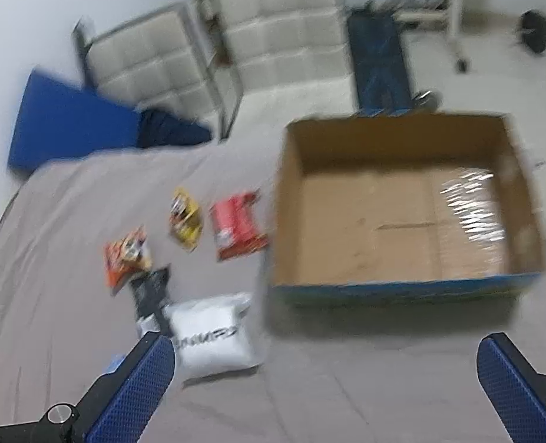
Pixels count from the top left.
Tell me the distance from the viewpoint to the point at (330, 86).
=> I'd estimate 122.4 cm.
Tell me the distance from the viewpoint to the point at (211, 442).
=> I'd estimate 41.5 cm.
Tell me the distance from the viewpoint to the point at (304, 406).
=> I'd estimate 41.6 cm.
